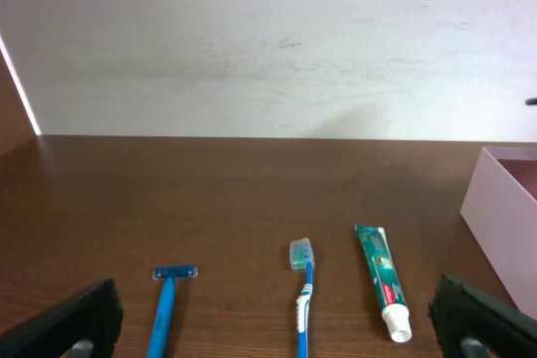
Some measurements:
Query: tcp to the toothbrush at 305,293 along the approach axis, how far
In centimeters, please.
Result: It's 14.8 centimeters.
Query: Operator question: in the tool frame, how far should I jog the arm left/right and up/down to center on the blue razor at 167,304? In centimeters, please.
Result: You'd move 9.9 centimeters to the left and 15.3 centimeters down.
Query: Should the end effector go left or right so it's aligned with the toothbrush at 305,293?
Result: Right, that's it.
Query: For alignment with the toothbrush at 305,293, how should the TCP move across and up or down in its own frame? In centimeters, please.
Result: To line the gripper up with the toothbrush at 305,293 in its own frame, it should move 2.4 centimeters to the right and 15.1 centimeters down.
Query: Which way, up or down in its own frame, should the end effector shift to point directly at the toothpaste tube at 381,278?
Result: Go down.
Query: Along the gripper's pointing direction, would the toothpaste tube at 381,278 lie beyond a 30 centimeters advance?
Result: no
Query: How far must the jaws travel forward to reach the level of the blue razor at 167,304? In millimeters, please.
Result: 136 millimeters or so.
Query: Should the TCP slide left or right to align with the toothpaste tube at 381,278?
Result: Confirmed: right.
